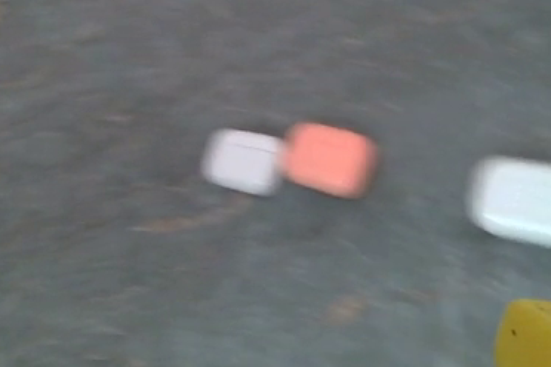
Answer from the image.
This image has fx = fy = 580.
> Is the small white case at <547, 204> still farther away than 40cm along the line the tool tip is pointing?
No
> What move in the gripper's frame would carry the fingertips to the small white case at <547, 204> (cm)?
You'd move 18.0cm right, 10.7cm down and 18.2cm forward.
